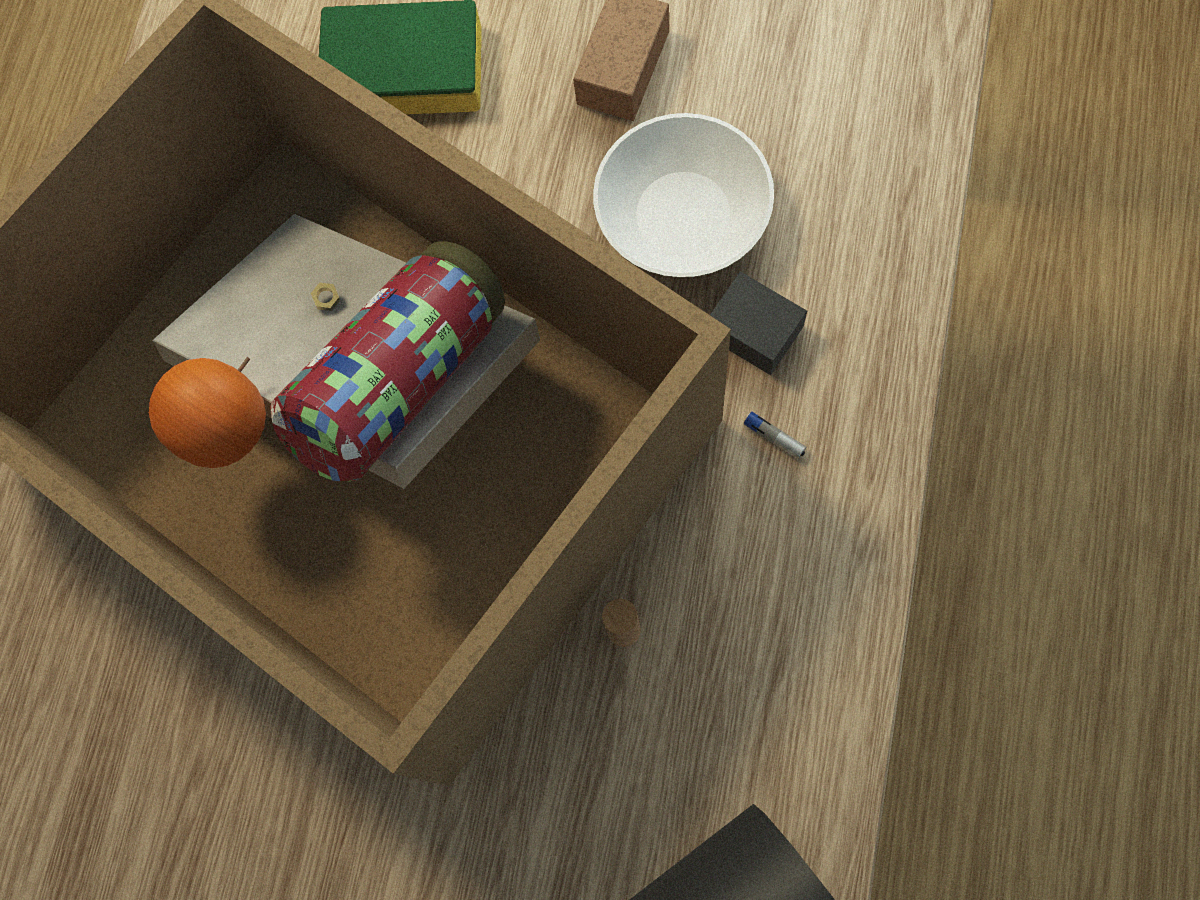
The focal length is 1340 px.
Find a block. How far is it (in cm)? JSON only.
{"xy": [759, 322], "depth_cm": 89.4}
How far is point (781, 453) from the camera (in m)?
0.90
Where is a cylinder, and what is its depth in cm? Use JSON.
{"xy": [621, 622], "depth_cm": 81.5}
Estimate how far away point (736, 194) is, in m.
0.94
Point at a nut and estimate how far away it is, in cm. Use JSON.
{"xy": [325, 288], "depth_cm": 87.5}
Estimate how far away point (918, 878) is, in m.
1.45
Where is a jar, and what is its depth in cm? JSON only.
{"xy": [388, 362], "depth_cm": 75.7}
